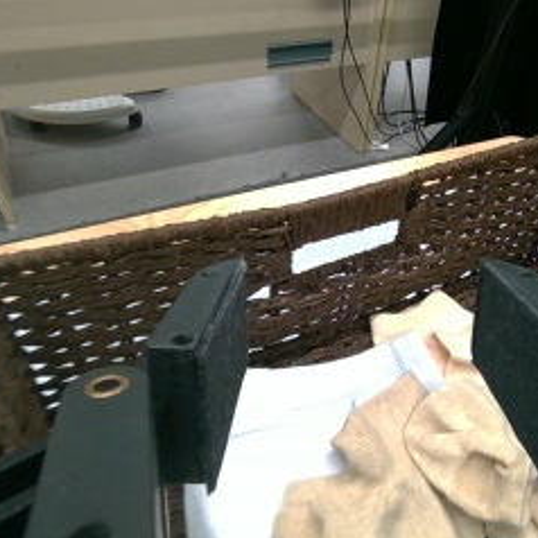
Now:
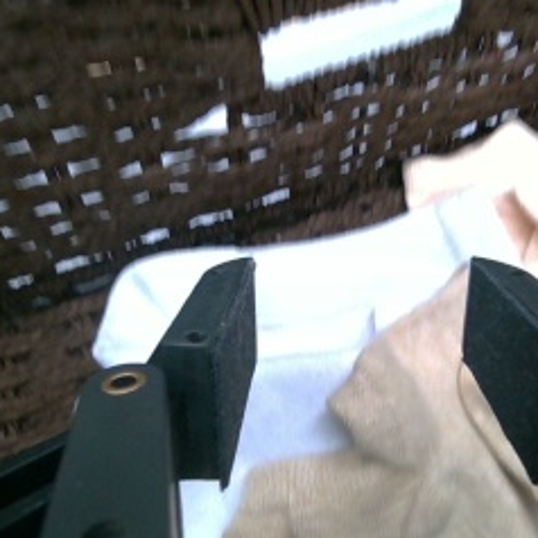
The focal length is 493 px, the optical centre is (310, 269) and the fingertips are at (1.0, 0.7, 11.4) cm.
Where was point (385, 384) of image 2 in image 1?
[361, 431]
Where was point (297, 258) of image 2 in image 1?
[305, 374]
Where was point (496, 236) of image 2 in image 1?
[426, 359]
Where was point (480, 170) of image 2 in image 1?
[417, 320]
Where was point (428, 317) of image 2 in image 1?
[384, 400]
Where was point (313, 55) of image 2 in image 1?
[318, 258]
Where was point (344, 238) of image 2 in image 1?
[334, 362]
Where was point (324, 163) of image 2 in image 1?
[321, 317]
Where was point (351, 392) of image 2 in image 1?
[344, 434]
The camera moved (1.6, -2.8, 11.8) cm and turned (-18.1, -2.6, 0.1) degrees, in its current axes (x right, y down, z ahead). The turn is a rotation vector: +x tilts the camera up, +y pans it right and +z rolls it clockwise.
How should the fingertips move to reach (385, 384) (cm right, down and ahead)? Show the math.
In image 1: (361, 431)
Lens distortion: small
Corrected for the turn = (361, 431) rotated by (18.1, 2.6, -0.1) degrees = (381, 270)
Disparity in y = 270 − 384 = -114 px
Pixels from centre = 270 − 269 = 1 px
Depth = (focal length × move down − pixels from centre × move ahead) / disparity = (493 × (-2.8) − 1 × 11.8) / (-114) = (-1380.4 − 11.8) / (-114) = -1392.2 / (-114) = 12.2 cm
Right of the camera = (x − centre x) × depth / focal length = (385 − 310) × 12.2 / 493 = 1.9 cm
Down from the camera = (y − centre y) × depth / focal length = (384 − 269) × 12.2 / 493 = 2.8 cm
Offset = (right, down, depth) − fingertips = (1.9, 2.8, 12.2) − (1.0, 0.7, 11.4) = (0.9, 2.1, 0.8) cm
Between the fingers? no
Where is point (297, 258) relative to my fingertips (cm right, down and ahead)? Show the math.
In image 1: (305, 374)
Lens distortion: small
Corrected for the turn = (305, 374) rotated by (18.1, 2.6, -0.1) degrees = (328, 216)
Disparity in y = 216 − 258 = -42 px
Pixels from centre = 216 − 269 = -53 px
Depth = (focal length × move down − pixels from centre × move ahead) / disparity = (493 × (-2.8) − (-53) × 11.8) / (-42) = (-1380.4 − (-625.4)) / (-42) = -755 / (-42) = 18.0 cm
Right of the camera = (x − centre x) × depth / focal length = (297 − 310) × 18.0 / 493 = -0.5 cm
Down from the camera = (y − centre y) × depth / focal length = (258 − 269) × 18.0 / 493 = -0.4 cm
Offset = (right, down, depth) − fingertips = (-0.5, -0.4, 18.0) − (1.0, 0.7, 11.4) = (-1.5, -1.1, 6.6) cm
Between the fingers? no
